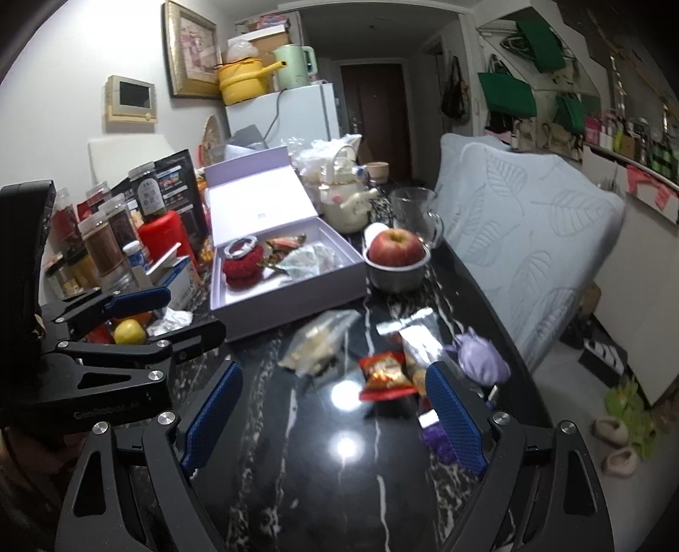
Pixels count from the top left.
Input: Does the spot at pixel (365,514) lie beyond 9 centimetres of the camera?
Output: yes
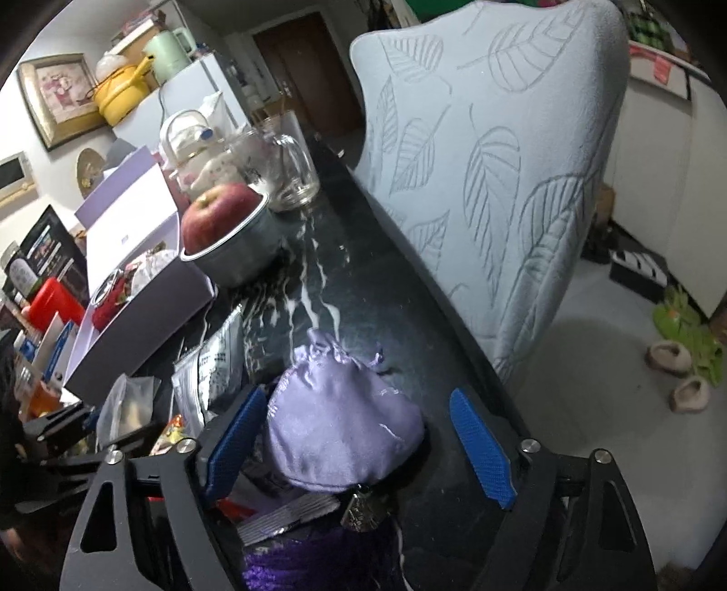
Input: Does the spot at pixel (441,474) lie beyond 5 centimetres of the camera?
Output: yes
